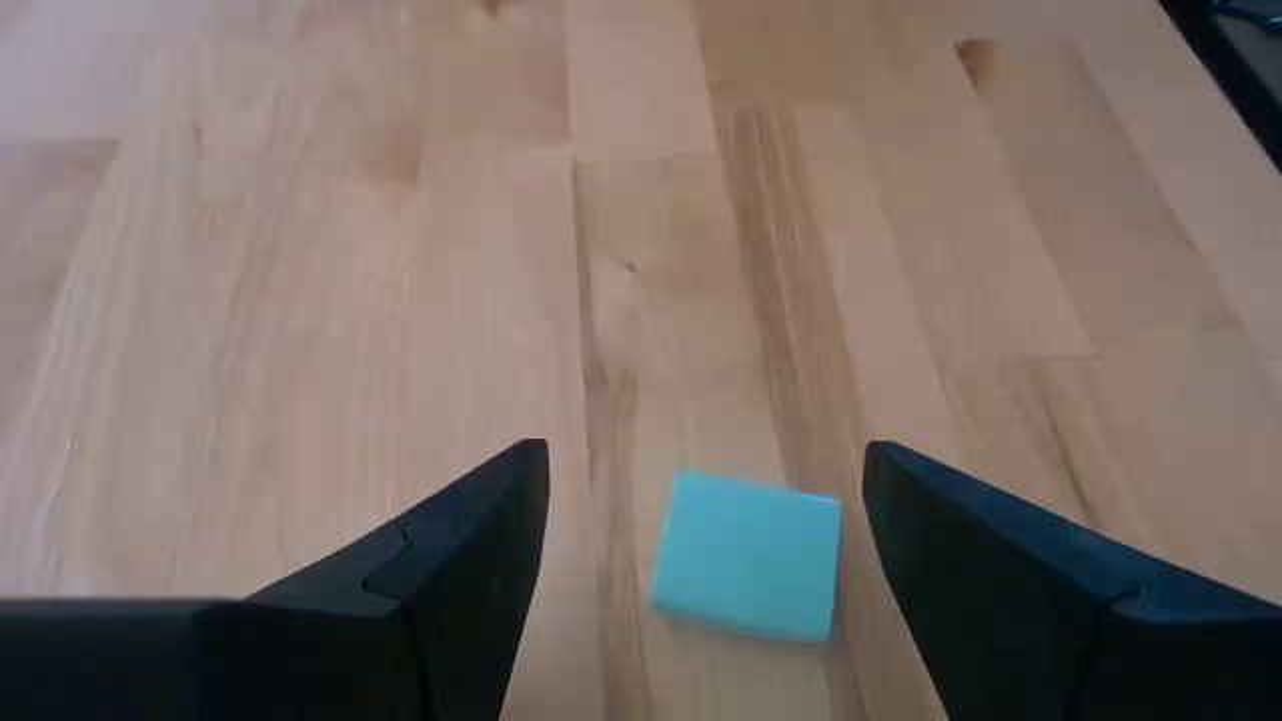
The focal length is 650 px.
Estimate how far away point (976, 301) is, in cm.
18.4
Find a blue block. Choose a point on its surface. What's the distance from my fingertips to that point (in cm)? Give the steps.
Where the fingertips would meet: pixel (706, 481), depth ≈ 11.0 cm
Blue block: pixel (746, 571), depth ≈ 13.0 cm
Ahead = object depth - fingertip depth = 13.0 - 11.0 = 2.0 cm
Right of the fingertips ≈ 1.0 cm
Down from the fingertips ≈ 2.2 cm
Straight-line distance = √(ahead² + right² + down²) = √(2.0² + 1.0² + 2.2²) = 3.1 cm
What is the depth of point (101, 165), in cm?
19.4
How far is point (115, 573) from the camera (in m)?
0.14
